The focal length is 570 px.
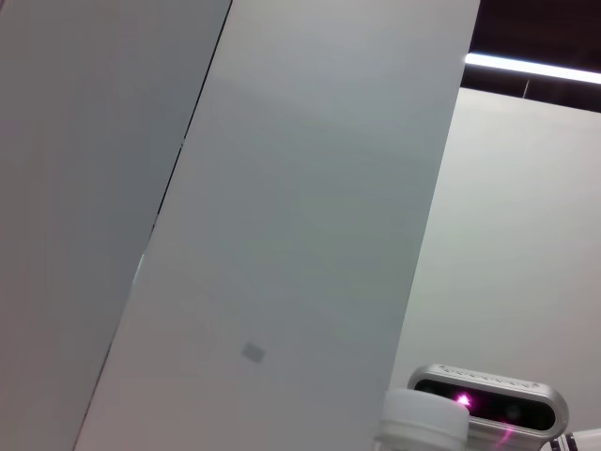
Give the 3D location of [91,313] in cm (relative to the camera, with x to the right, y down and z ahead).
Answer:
(-26.3, 11.1, 74.8)

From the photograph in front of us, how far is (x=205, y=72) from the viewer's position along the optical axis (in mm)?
912

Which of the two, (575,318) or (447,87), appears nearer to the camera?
(447,87)

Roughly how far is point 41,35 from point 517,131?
2.405m

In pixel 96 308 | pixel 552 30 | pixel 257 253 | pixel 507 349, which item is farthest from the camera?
pixel 552 30

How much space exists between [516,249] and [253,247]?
74.31 inches

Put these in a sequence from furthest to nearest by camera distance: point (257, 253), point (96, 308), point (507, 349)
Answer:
point (507, 349) > point (257, 253) > point (96, 308)

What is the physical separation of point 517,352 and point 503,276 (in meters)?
0.320

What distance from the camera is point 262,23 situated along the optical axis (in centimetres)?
94.5

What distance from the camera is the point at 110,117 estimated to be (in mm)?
685

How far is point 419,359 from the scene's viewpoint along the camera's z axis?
2.430 meters

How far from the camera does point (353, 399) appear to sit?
0.813 m

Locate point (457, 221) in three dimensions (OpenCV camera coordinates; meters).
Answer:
(0.707, -0.030, 2.486)

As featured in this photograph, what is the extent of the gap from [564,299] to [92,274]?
2.217 meters

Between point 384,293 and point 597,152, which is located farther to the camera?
point 597,152

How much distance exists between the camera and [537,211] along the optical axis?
2486mm

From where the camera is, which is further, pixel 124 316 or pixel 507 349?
pixel 507 349

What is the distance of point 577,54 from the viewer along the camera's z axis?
331.2cm

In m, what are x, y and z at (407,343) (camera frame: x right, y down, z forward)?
(0.479, 0.491, 2.442)

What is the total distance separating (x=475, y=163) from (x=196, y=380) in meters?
2.034

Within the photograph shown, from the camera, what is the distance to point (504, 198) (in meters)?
2.501

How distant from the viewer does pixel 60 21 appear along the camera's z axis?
1.847 ft

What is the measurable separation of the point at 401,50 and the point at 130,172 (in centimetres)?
47.8
